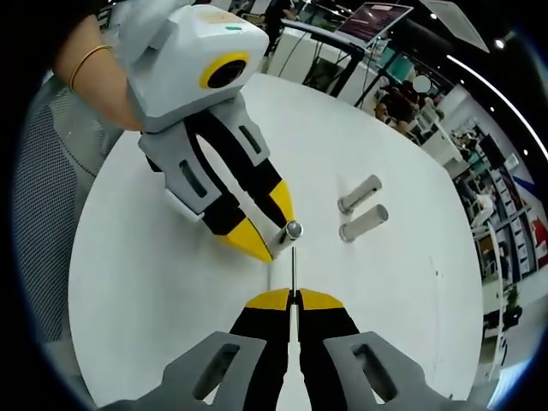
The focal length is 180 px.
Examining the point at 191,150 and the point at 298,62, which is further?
the point at 298,62

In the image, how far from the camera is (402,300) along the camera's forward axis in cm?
20.3

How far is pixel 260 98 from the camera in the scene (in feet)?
0.996

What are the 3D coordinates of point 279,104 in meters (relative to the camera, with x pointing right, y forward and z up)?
(-0.011, 0.312, 0.205)

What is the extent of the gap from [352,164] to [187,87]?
11.26 inches

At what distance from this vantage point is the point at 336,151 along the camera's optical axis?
0.297m

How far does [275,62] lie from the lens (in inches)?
54.86

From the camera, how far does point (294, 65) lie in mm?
1385

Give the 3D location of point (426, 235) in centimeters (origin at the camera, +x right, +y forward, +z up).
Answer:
(30.2, 30.0, -5.5)

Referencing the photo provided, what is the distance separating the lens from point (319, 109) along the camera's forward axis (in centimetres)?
35.9

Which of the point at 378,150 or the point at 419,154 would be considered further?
the point at 419,154

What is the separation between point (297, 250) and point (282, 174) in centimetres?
9.8

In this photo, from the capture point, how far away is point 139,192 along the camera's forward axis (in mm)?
152

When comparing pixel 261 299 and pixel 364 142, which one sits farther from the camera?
pixel 364 142

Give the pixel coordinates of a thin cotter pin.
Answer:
(294, 266)

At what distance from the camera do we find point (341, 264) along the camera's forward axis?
0.651ft

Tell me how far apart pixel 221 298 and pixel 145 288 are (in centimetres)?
7.4

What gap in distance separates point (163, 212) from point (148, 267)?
0.189ft
